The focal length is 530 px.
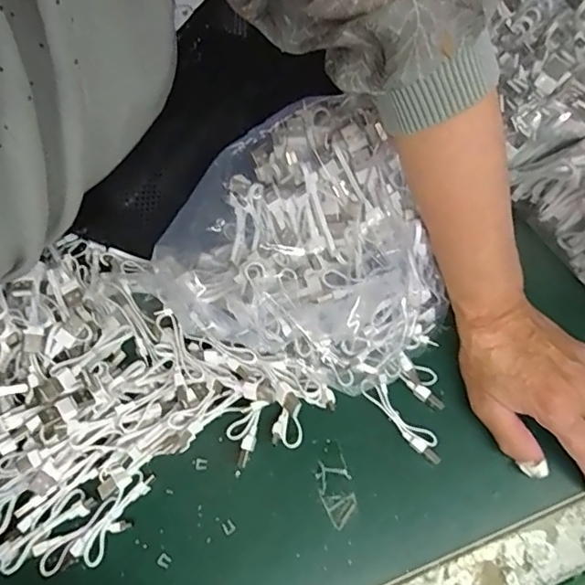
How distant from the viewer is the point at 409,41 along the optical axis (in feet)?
0.84

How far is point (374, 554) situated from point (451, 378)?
5.17 inches

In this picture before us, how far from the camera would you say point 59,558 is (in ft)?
1.16

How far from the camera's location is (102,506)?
363 mm

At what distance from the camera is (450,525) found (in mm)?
358

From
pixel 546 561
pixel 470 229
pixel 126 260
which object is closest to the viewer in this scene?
pixel 470 229

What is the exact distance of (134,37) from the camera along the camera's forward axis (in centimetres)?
25.2

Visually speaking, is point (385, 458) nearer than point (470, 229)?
No

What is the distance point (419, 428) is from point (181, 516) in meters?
0.18

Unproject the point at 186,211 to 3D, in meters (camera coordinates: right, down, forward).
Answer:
(-0.072, -0.055, 0.359)

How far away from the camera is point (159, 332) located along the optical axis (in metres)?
0.40

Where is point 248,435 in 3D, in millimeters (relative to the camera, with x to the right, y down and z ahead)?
(-31, 101, 372)

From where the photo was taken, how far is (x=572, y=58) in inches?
14.87

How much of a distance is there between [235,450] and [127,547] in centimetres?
9.6

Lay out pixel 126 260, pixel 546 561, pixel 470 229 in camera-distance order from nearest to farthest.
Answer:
pixel 470 229 < pixel 546 561 < pixel 126 260

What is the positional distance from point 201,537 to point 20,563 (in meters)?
0.12

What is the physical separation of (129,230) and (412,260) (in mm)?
212

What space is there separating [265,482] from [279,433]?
0.125 ft

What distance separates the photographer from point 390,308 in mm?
377

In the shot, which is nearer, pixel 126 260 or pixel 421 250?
pixel 421 250

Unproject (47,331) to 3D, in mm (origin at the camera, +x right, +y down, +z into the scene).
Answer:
(-173, 27, 374)

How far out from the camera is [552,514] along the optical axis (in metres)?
0.36

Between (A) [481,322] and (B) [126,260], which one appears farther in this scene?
(B) [126,260]
